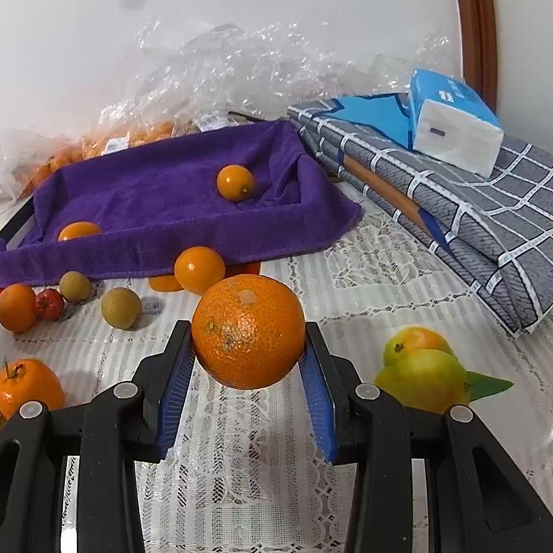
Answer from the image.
Input: If the orange at (247, 322) and the tissue pack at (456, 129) swapped places, would the orange at (247, 322) look bigger to the camera afterward?
Output: no
Input: Which edge of the image, left or right, should be trimmed inward to remove the red fruit at (50, 301) while keeping the orange at (247, 322)?
Output: left
Input: Pulling a string tight with the orange at (247, 322) as the anchor and the red fruit at (50, 301) as the far end, which way does it stretch in the image, right or left?
Output: left
Input: Suppose the orange at (247, 322) were placed in the tissue pack's spot. Would it appear smaller in the camera image than it does now?
Output: yes
